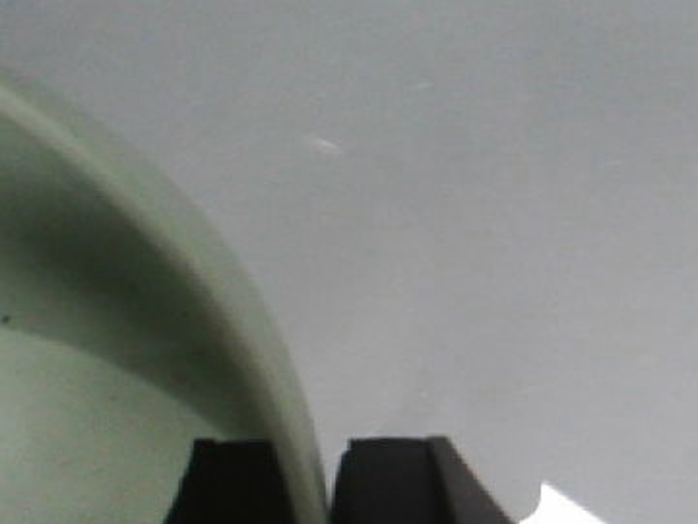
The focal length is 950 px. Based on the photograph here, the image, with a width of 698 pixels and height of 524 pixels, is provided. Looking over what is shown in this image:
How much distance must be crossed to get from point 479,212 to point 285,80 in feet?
0.191

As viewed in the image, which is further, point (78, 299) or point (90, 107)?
point (90, 107)

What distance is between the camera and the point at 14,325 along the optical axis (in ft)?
0.513

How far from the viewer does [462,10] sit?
0.232 metres

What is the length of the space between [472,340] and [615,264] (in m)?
0.039

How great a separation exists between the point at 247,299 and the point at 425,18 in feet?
0.270

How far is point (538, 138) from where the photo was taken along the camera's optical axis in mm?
232

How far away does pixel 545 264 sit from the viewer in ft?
0.768

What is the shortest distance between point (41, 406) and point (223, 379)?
1.21 inches

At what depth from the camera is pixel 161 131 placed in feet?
0.795

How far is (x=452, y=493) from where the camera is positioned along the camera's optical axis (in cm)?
10.2

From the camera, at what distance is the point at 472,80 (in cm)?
23.3

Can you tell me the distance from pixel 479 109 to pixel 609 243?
0.146 ft

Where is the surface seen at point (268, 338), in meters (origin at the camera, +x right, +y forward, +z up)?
(-0.020, 0.240, -0.019)

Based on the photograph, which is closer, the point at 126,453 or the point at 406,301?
the point at 126,453

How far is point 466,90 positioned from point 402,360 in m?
0.068

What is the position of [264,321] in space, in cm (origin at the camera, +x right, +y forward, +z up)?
(-2.1, 24.1, -1.5)

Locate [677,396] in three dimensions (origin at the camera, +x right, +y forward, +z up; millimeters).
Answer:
(78, 233, -32)

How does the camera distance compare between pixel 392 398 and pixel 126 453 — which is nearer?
pixel 126 453

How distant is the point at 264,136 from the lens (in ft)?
0.786

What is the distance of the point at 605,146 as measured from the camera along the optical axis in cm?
23.1
